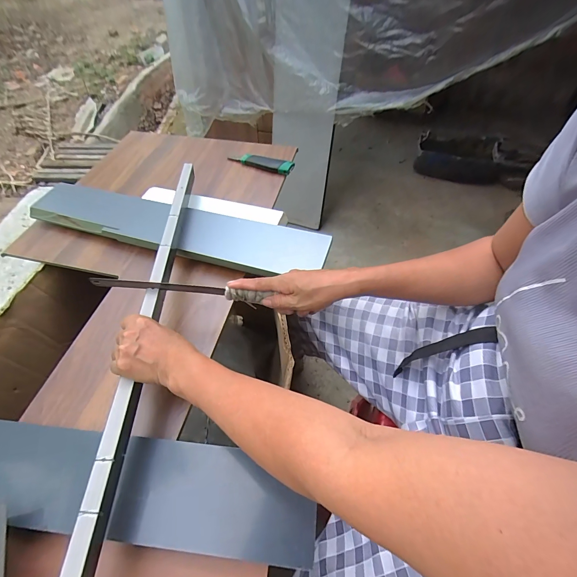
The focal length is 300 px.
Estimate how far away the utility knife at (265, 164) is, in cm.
68.8
